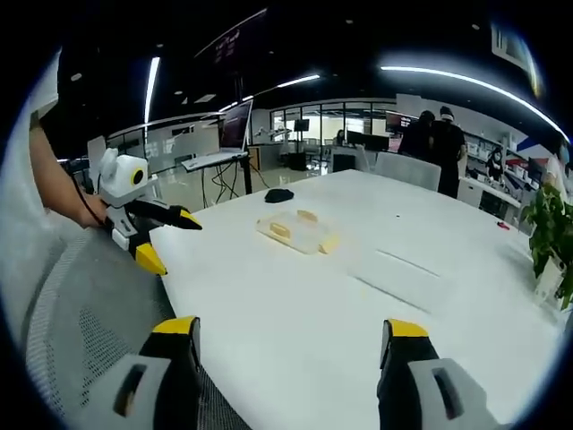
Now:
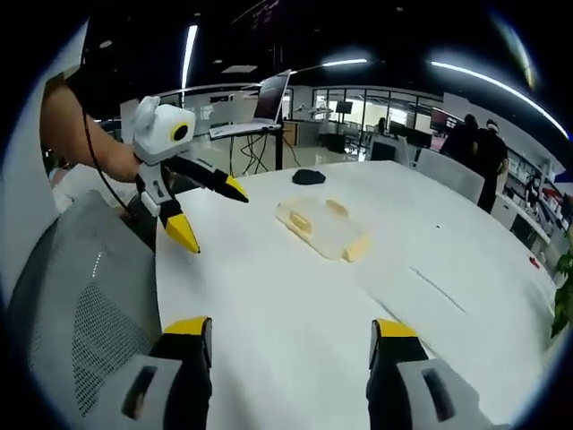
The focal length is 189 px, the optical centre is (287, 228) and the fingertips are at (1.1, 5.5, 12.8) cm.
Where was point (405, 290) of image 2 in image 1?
[377, 267]
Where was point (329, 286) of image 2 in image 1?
[312, 273]
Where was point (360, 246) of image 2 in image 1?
[332, 241]
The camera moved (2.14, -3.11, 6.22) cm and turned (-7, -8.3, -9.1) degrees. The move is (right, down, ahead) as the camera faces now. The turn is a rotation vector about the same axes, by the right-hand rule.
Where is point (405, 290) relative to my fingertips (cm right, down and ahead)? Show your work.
Match in image 1: (377, 267)
Lens distortion: too large to triangulate
Depth by eye ≈ 23.0 cm
Right of the camera ≈ 17.4 cm
Down from the camera ≈ 9.2 cm
Offset = (right, down, depth) − fingertips = (17.4, 9.2, 23.0) − (1.1, 5.5, 12.8) = (16.3, 3.7, 10.2) cm
Between the fingers? no
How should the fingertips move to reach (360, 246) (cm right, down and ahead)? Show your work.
Match in image 1: (332, 241)
Lens distortion: small
With the camera's turn undone = (332, 241) rotated by (7, 8.3, 9.1) degrees = (361, 227)
Shift in y = 227 − 246 = -19 px
Pixels from centre = 227 − 228 = -1 px
Depth = (focal length × move down − pixels from centre × move ahead) / shift = (189 × (-3.11) − (-1) × 6.22) / (-19) = (-587.79 − (-6.22)) / (-19) = -581.57 / (-19) = 30.6 cm
Right of the camera ≈ 12.5 cm
Down from the camera ≈ 3.1 cm
Offset = (right, down, depth) − fingertips = (12.5, 3.1, 30.6) − (1.1, 5.5, 12.8) = (11.4, -2.4, 17.8) cm
Between the fingers? no
